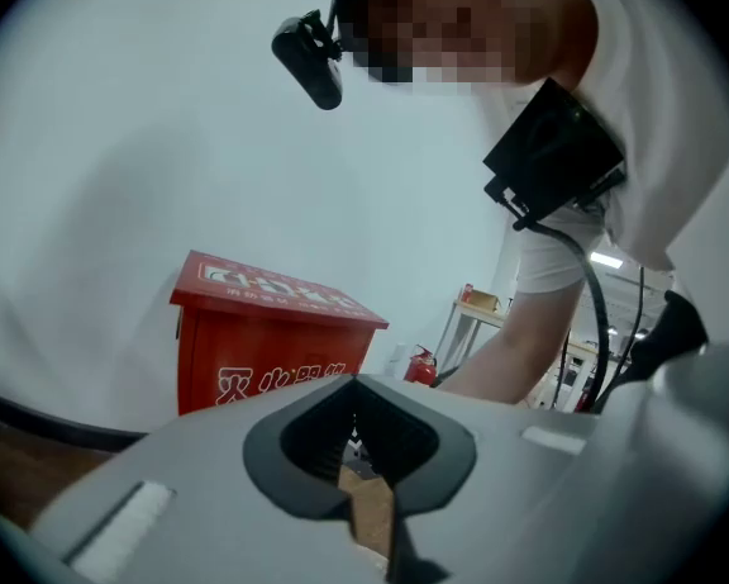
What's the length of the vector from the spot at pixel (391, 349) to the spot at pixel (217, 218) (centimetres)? about 78.0cm
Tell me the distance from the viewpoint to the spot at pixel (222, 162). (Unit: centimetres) about 27.3cm
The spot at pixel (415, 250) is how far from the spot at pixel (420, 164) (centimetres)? about 33.6cm
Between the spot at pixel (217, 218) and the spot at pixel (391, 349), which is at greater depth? the spot at pixel (391, 349)
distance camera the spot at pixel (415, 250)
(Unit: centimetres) about 73.9cm
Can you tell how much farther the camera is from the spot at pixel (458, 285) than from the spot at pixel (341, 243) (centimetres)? about 65.3cm
